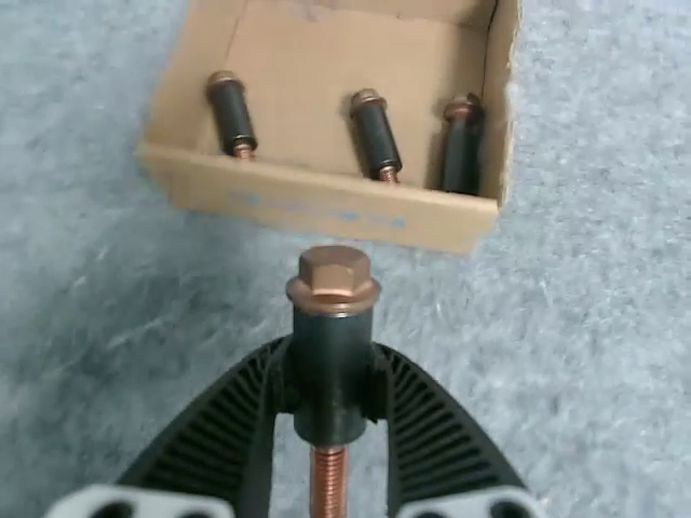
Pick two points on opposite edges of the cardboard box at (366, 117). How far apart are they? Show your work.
True size ≈ 15.8 cm
Opposite edges: (152, 103), (511, 127)
Size in pixels = √((511 - 152)² + (127 - 103)²) = 360 px
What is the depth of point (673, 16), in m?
0.30
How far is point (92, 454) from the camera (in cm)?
20.5
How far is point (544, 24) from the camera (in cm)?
29.8
